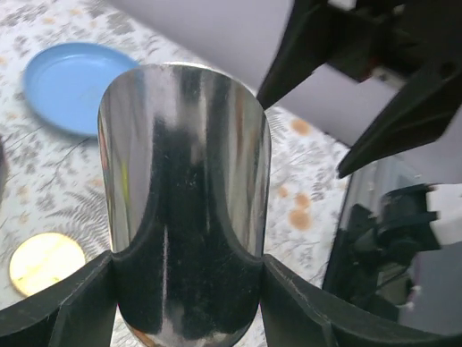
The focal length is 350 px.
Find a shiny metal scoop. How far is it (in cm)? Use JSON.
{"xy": [185, 131], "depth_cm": 10.5}
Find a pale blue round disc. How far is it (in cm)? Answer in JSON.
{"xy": [68, 76], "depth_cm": 56.1}
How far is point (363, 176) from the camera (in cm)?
66.6
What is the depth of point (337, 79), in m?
0.651
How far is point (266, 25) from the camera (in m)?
0.635
